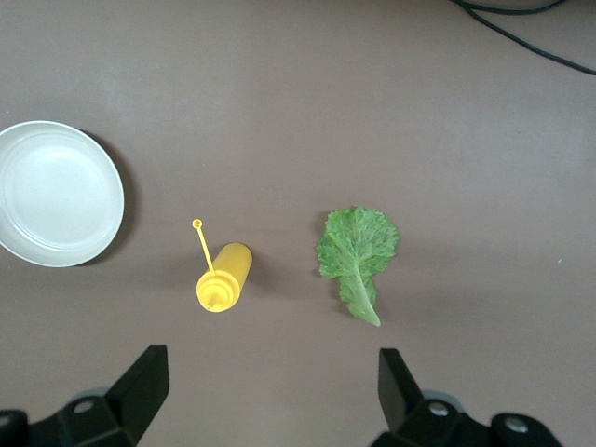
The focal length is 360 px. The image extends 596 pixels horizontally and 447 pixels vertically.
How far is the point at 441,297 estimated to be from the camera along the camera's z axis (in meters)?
0.551

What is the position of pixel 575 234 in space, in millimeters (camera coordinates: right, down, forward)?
(414, 14, 538)

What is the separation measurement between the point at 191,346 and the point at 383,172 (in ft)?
1.285

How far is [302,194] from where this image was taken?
518 mm

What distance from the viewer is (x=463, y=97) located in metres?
0.499

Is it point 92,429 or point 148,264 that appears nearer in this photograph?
point 92,429

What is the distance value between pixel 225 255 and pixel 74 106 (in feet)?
0.969

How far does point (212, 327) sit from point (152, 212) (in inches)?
7.65

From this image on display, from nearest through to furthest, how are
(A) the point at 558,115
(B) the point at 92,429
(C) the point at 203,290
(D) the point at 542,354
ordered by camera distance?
(B) the point at 92,429
(C) the point at 203,290
(A) the point at 558,115
(D) the point at 542,354

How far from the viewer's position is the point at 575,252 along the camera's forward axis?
21.37 inches

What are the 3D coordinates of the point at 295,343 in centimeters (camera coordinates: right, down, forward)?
(-0.7, 18.3, 55.8)

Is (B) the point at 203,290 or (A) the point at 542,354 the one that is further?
(A) the point at 542,354

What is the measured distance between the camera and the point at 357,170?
514 millimetres

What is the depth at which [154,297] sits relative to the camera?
1.772 feet

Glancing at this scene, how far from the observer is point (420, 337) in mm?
562

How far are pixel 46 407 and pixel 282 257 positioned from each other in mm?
450

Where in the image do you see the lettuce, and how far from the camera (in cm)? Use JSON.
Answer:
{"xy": [358, 247], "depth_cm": 51.3}

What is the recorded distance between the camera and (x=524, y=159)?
517 millimetres
